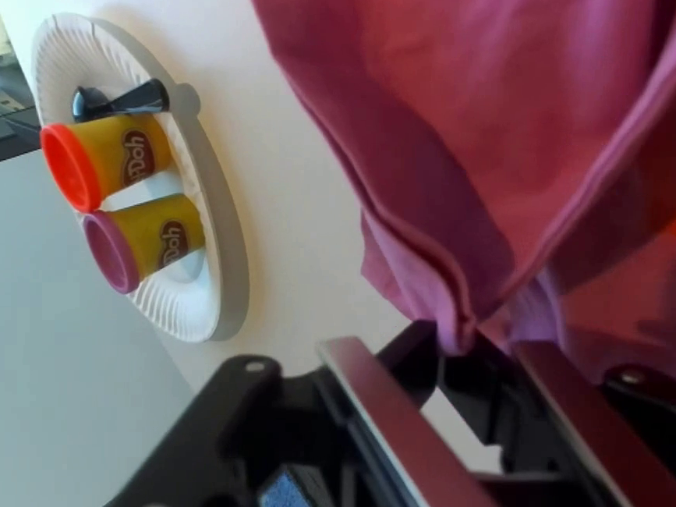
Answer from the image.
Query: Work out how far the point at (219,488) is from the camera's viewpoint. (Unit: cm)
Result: 8.4
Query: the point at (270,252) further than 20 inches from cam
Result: nope
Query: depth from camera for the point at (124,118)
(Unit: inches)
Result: 12.7
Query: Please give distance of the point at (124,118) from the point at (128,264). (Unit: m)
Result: 0.083
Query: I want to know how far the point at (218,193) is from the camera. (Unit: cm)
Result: 30.8
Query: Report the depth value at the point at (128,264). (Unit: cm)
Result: 31.5
